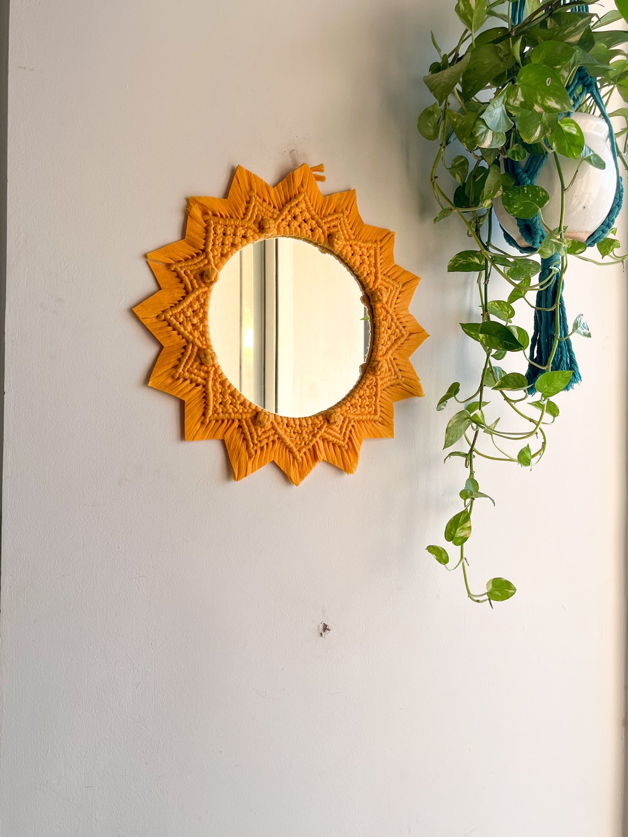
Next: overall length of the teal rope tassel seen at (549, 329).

18.4 cm

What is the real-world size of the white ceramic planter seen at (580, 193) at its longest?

18.0 cm

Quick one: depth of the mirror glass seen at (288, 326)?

107.9 cm

